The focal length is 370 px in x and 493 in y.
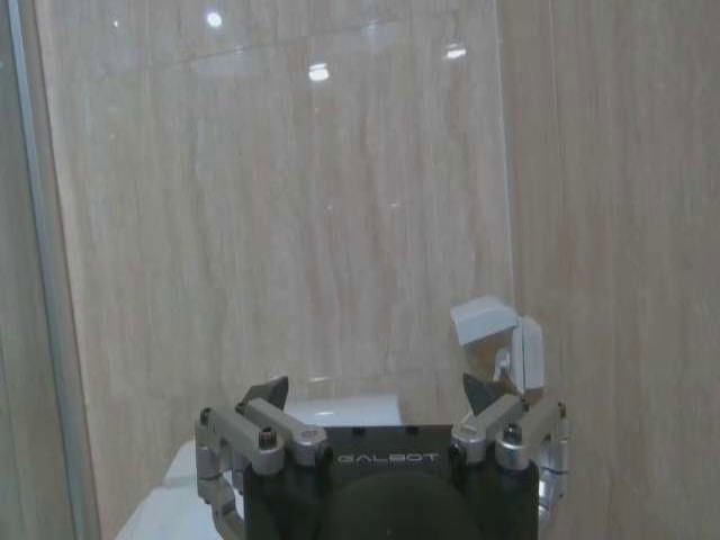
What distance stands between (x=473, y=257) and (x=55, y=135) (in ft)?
3.271

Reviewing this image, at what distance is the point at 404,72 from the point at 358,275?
34.4 centimetres

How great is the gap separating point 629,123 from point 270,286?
0.684 metres

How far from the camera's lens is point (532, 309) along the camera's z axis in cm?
70.2

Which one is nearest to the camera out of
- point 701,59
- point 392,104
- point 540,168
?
point 701,59

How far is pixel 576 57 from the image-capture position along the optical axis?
1.620 ft

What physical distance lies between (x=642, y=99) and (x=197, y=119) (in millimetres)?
815

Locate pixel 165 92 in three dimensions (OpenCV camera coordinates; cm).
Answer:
(-44.8, -31.0, 83.6)

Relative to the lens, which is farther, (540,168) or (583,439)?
(540,168)

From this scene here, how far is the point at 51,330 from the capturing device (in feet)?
2.824

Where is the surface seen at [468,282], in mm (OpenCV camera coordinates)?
(235, 14, 809)

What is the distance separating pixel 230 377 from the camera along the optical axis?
862 mm

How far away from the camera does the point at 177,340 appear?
86.7 cm

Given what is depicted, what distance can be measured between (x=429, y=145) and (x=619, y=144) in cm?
41.7

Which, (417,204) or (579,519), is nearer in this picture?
(579,519)

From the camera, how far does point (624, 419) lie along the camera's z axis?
0.443m

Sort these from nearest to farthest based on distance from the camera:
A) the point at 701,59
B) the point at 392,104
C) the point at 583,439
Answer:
the point at 701,59
the point at 583,439
the point at 392,104

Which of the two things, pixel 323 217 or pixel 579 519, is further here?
pixel 323 217

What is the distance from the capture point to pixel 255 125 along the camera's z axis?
821mm

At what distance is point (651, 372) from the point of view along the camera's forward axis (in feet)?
1.281

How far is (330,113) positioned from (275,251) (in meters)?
0.261

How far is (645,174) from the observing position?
1.254 ft

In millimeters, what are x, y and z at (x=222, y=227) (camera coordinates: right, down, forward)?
(-320, -80, 840)
